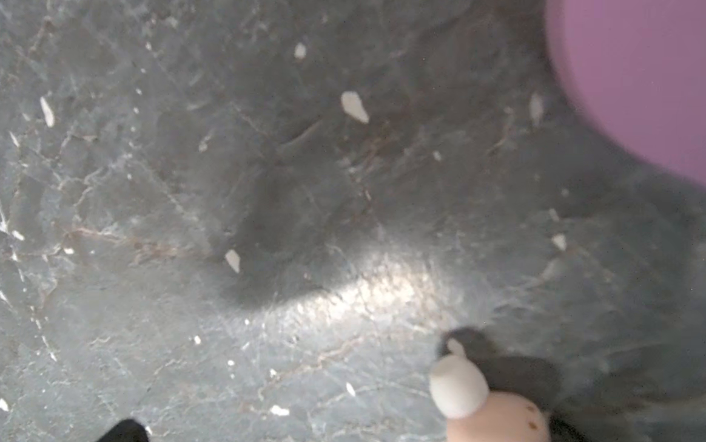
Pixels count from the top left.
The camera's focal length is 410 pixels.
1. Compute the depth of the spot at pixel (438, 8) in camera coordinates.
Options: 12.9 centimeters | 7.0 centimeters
7.0 centimeters
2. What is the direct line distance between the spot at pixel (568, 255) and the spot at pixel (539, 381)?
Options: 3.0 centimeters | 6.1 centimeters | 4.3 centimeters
3.0 centimeters
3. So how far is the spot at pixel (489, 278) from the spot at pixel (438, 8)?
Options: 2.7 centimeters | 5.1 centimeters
5.1 centimeters
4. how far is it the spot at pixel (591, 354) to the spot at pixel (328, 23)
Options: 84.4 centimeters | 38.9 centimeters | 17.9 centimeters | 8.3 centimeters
8.3 centimeters
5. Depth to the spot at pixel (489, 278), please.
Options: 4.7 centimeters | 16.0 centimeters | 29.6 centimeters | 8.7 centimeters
8.7 centimeters
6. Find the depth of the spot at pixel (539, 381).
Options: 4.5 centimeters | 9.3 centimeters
9.3 centimeters
